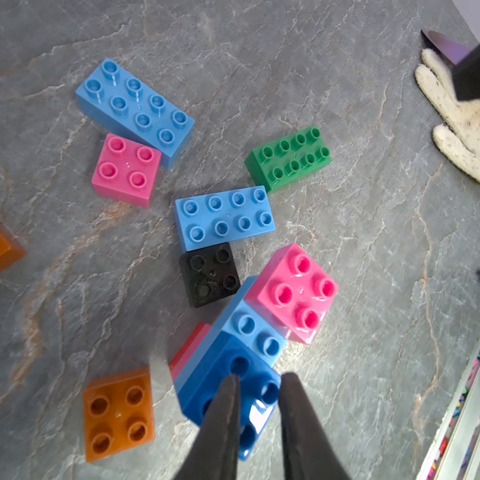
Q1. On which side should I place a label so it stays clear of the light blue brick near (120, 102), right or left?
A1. right

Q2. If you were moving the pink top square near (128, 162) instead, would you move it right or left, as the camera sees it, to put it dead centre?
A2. right

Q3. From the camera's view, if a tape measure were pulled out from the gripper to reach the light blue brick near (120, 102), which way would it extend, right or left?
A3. left

